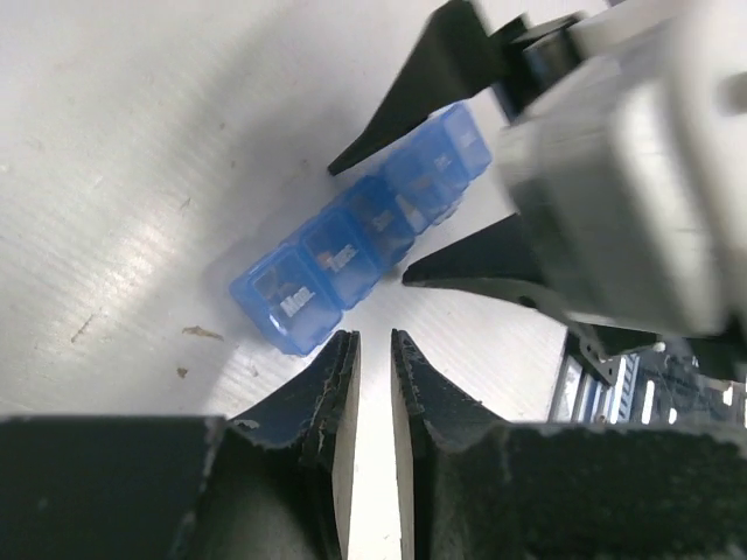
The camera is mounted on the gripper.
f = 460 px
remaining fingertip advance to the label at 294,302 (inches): 1
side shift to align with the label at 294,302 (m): left: 0.03
